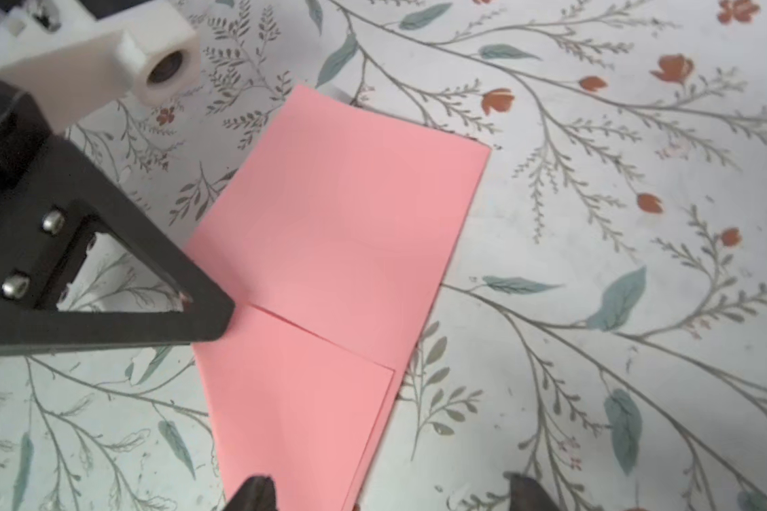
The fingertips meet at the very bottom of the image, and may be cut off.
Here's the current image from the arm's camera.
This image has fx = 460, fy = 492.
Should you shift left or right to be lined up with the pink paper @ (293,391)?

Left

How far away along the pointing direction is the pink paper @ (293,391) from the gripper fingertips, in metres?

0.074 metres

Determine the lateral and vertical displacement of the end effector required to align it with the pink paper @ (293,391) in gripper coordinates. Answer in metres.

Left 0.037 metres, then down 0.042 metres

